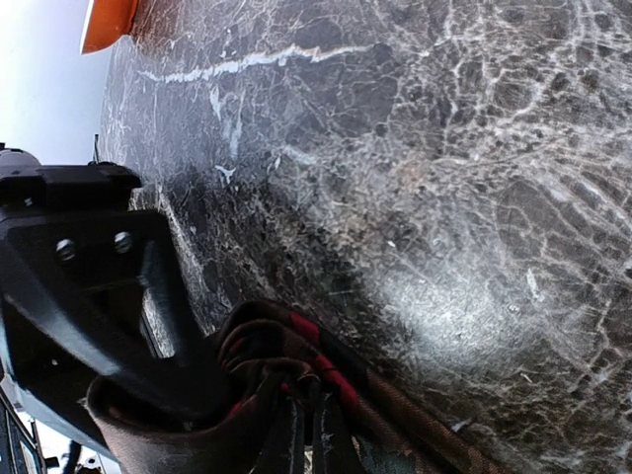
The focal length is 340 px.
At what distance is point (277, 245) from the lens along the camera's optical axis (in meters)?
0.114

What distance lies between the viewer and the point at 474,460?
0.200 ft

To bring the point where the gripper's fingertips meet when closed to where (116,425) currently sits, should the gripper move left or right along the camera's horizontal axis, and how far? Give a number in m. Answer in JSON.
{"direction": "left", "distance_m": 0.053}

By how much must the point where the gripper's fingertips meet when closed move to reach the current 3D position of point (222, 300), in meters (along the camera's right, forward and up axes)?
(-0.039, 0.056, 0.023)

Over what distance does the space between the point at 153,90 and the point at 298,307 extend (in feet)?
0.688

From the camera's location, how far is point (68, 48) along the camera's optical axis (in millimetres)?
406

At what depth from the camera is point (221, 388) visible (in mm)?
82

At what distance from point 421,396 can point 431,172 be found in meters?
0.054

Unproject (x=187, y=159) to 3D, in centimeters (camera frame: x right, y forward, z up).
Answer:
(-6.5, 17.2, 4.2)

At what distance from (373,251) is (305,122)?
0.147ft

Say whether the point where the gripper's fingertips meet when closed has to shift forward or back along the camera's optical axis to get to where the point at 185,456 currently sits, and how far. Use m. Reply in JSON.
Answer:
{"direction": "back", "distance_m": 0.022}

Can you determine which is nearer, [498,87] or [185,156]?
[498,87]

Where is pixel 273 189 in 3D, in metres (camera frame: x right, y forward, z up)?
(-0.011, 0.114, 0.016)

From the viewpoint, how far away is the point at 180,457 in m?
0.072

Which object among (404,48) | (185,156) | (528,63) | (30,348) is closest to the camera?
(528,63)

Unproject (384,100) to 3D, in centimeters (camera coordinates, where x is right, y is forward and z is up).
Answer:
(1.9, 7.7, 3.4)

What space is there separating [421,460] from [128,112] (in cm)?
35.4

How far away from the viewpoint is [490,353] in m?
0.061

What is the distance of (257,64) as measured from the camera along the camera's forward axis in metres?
0.117

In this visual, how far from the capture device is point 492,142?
0.192 feet

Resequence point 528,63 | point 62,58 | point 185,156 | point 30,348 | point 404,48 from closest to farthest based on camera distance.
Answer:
point 528,63 → point 404,48 → point 30,348 → point 185,156 → point 62,58

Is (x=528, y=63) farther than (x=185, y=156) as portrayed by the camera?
No

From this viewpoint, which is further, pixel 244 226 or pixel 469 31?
pixel 244 226

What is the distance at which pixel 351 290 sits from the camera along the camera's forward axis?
0.296ft

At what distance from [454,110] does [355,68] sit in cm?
3.2

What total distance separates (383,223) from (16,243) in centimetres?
9.5

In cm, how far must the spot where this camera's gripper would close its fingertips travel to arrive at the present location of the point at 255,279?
5.3
